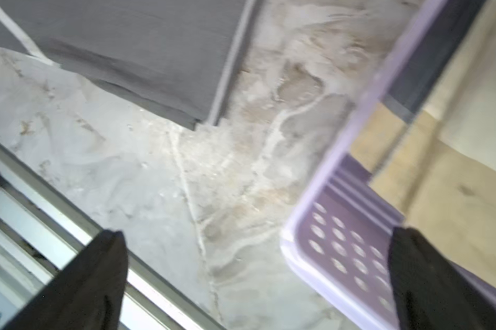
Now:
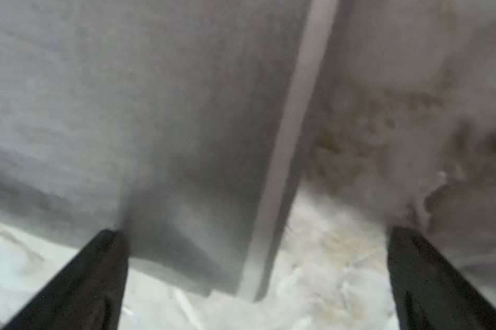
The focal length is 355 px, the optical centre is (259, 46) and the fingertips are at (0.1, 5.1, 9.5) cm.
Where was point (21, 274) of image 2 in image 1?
[86, 152]
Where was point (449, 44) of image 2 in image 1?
[282, 35]
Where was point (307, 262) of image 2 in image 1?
[234, 122]
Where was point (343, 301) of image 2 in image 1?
[247, 141]
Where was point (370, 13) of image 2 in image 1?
[261, 24]
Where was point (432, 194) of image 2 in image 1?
[278, 87]
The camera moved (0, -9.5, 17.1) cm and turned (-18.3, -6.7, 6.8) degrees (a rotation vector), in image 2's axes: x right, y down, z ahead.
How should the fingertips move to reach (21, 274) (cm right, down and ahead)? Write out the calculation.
In image 1: (86, 152)
Lens distortion: small
Corrected for the turn = (86, 152) rotated by (18.3, 6.7, -6.8) degrees = (148, 49)
Shift in y = 49 - 274 = -225 px
Pixels from centre = 49 - 46 = 3 px
Depth = (focal length * move down - pixels from centre * move ahead) / shift = (355 * (-9.5) - 3 * 17.1) / (-225) = (-3372.5 - 51.3) / (-225) = -3423.8 / (-225) = 15.2 cm
Right of the camera ~ -10.2 cm
Down from the camera ~ 9.2 cm
From the fingertips = (right, down, depth) - fingertips = (-10.2, 9.2, 15.2) - (0.1, 5.1, 9.5) = (-10.3, 4.1, 5.7) cm
Between the fingers? no
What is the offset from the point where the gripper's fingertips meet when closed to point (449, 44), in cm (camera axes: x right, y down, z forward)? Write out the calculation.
In image 1: (282, 35)
Lens distortion: small
Corrected for the turn = (282, 35) rotated by (18.3, 6.7, -6.8) degrees = (319, -90)
Shift in y = -90 - 44 = -134 px
Pixels from centre = -90 - 46 = -136 px
Depth = (focal length * move down - pixels from centre * move ahead) / shift = (355 * (-9.5) - (-136) * 17.1) / (-134) = (-3372.5 - (-2325.6)) / (-134) = -1046.9 / (-134) = 7.8 cm
Right of the camera = (x - centre x) * depth / focal length = (449 - 259) * 7.8 / 355 = 4.2 cm
Down from the camera = (y - centre y) * depth / focal length = (44 - 46) * 7.8 / 355 = 0.0 cm
From the fingertips = (right, down, depth) - fingertips = (4.2, 0.0, 7.8) - (0.1, 5.1, 9.5) = (4.1, -5.1, -1.7) cm
Between the fingers? no
